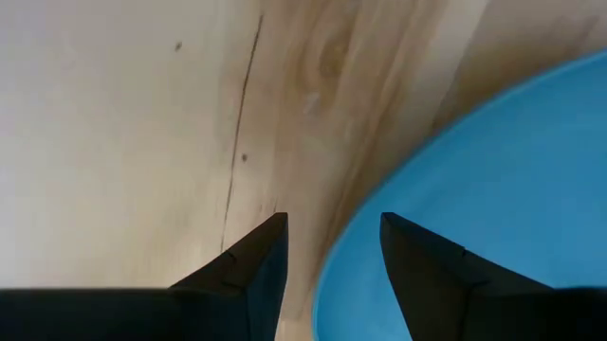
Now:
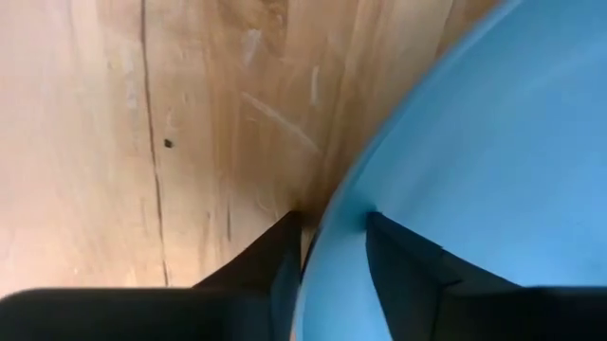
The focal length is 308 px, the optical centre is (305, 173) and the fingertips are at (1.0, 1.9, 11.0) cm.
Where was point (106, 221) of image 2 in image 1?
[191, 204]
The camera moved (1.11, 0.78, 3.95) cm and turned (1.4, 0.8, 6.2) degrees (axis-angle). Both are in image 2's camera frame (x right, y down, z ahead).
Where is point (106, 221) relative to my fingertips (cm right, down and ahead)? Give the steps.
Match in image 1: (191, 204)
Lens distortion: small
Corrected for the turn = (191, 204) rotated by (-1.4, -0.8, -6.2) degrees = (190, 224)
Shift in x = 190 − 106 = 84 px
Pixels from centre = 190 − 305 = -115 px
Depth = (focal length × move right − pixels from centre × move ahead) ÷ shift = (308 × 1.11 − (-115) × 3.95) ÷ 84 = (341.88 − (-454.25)) ÷ 84 = 796.13 ÷ 84 = 9.5 cm
Right of the camera = (x − centre x) × depth ÷ focal length = (106 − 305) × 9.5 ÷ 308 = -6.1 cm
Down from the camera = (y − centre y) × depth ÷ focal length = (221 − 173) × 9.5 ÷ 308 = 1.5 cm
From the fingertips = (right, down, depth) − fingertips = (-6.1, 1.5, 9.5) − (1.0, 1.9, 11.0) = (-7.1, -0.4, -1.5) cm
Between the fingers? no
